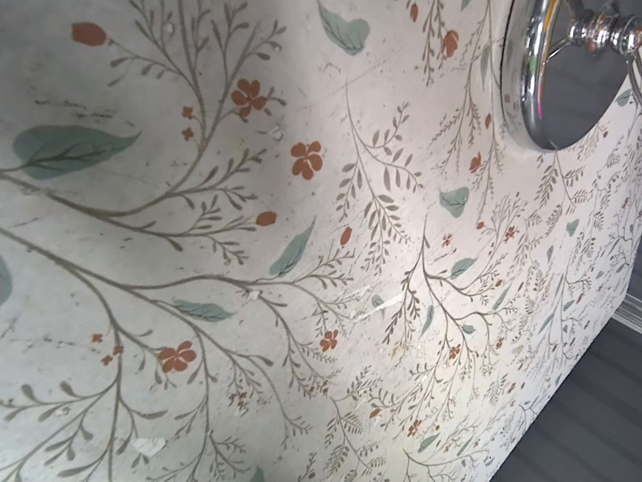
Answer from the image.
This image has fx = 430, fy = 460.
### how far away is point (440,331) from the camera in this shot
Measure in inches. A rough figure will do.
about 13 inches

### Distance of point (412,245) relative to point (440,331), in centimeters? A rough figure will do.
about 10 centimeters

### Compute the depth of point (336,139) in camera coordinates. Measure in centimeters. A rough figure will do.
about 19 centimeters

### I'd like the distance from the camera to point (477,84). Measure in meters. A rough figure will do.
about 0.24 meters

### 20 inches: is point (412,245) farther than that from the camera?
no

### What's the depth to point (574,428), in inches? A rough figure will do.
about 27 inches

